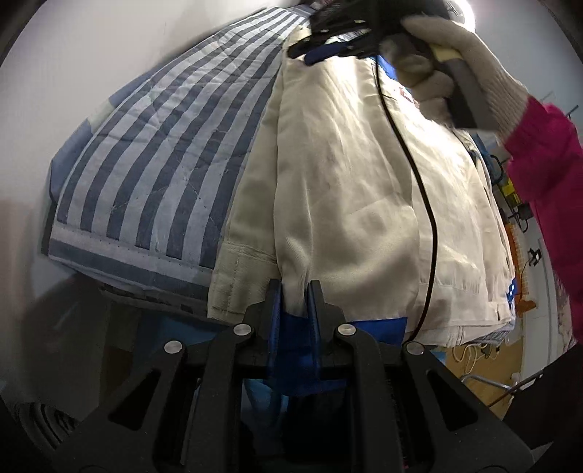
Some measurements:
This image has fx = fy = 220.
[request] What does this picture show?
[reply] A gripper is over rumpled cream fabric lying on a blue-striped surface, while an arm in a pinkish-red sleeve reaches in with a dark device at the top right.
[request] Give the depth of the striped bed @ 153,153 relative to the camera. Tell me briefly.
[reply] That's 13.0 cm.
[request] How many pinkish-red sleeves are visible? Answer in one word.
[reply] One
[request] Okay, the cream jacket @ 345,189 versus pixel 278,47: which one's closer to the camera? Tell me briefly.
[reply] The cream jacket @ 345,189 is closest.
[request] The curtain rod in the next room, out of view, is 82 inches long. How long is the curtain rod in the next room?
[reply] The curtain rod is 82 inches long.
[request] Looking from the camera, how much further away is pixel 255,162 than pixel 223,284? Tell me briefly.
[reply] Pixel 255,162 is 4.0 cm farther back.
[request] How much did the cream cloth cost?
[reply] The photo doesn't show what the cloth cost, so I can't tell.
